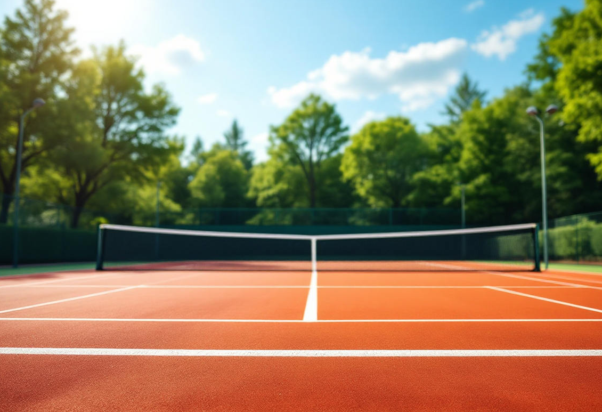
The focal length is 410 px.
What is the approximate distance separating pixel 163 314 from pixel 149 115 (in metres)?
33.4

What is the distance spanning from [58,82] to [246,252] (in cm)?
1798

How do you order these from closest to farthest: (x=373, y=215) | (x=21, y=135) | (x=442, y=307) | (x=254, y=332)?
(x=254, y=332)
(x=442, y=307)
(x=21, y=135)
(x=373, y=215)

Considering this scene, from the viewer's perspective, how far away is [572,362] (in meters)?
3.59

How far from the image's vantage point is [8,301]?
7.71 m

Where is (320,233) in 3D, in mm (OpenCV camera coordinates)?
(1722, 2392, 35538)

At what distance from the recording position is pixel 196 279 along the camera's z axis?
43.4ft

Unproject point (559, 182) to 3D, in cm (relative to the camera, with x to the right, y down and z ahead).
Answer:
(2135, -198, 3314)

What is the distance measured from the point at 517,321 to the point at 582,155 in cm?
3596

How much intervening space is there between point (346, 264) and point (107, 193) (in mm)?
22173

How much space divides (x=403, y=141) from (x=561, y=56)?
2141cm

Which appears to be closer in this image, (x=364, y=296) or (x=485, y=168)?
(x=364, y=296)

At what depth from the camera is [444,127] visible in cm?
5025

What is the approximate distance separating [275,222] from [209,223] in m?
5.97

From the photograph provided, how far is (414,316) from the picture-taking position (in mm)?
6036

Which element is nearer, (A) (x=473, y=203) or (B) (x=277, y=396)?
(B) (x=277, y=396)

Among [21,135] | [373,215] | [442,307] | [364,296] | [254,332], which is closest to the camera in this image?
[254,332]

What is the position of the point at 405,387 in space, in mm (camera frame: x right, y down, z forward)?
(791, 1371, 3025)

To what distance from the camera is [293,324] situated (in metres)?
5.41

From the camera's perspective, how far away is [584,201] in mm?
34122

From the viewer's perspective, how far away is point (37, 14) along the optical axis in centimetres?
2747

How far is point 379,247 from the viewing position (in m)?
33.1

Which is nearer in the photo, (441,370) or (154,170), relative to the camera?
(441,370)
